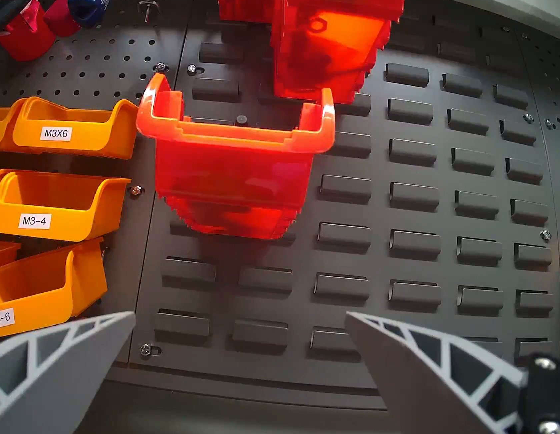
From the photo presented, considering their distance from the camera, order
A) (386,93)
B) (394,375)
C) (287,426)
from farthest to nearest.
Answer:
(386,93)
(287,426)
(394,375)

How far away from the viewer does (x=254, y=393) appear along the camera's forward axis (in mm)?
283

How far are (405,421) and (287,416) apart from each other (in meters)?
0.239

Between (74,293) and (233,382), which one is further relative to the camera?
(233,382)

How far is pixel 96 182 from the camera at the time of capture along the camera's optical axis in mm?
291

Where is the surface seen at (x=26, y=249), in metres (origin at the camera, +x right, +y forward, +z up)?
(-0.254, 0.282, -0.032)

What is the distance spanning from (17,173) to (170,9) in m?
0.276

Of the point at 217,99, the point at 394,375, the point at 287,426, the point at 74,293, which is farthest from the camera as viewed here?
the point at 217,99

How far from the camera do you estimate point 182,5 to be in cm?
38.1

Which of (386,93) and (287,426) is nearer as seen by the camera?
(287,426)

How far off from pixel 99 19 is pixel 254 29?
19.2 centimetres

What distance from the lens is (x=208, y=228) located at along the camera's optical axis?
0.272m

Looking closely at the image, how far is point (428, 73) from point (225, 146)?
33.5cm

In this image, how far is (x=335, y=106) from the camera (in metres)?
0.363

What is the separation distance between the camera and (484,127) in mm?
380

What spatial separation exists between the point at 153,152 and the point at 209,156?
0.192m

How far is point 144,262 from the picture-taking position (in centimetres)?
30.0

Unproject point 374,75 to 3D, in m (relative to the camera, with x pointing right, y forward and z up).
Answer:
(0.112, 0.380, 0.164)

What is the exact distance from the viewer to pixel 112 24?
1.201 feet

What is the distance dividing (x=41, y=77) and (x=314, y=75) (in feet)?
1.063

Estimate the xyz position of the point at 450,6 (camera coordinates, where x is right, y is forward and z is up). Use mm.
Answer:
(243, 429, 295)

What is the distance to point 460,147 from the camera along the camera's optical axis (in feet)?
1.206

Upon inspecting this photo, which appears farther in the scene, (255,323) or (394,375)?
(255,323)
